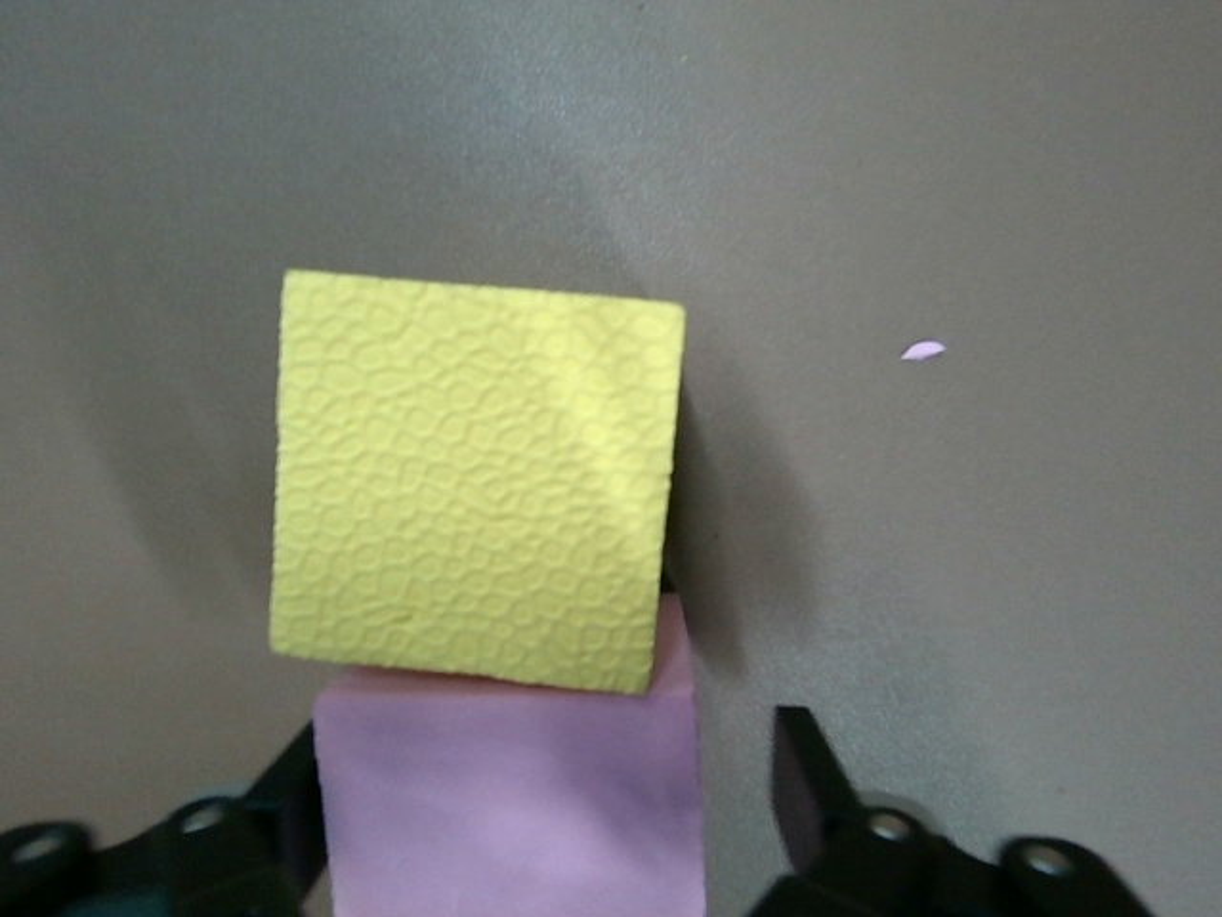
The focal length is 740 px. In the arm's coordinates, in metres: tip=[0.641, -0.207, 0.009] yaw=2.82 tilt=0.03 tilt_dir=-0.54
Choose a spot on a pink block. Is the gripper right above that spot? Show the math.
Pink block: pixel (508, 793)
Where the gripper would land: (570, 746)
Gap right in the image ~ -0.005 m
Gap up in the image ~ 0.013 m (measured parallel to the ground, though from here the point appears below the landing spot)
Image right, in the arm's axes = (cos(yaw), sin(yaw)) = (cos(2.82), sin(2.82)) = (-0.949, 0.316)
Image up, in the arm's axes = (-sin(yaw), cos(yaw)) = (-0.316, -0.949)
Move = gap right * image right + gap up * image up = -0.005 * (-0.949, 0.316) + 0.013 * (-0.316, -0.949) = (0.001, -0.014) m
New position = tip + move = (0.641, -0.207) + (0.001, -0.014) = (0.642, -0.221) m
Distance to move = sqrt(0.001**2 + (-0.014)**2) = 0.014 m
Lined up (within 0.02 m)? 0.014 < 0.02, so yes
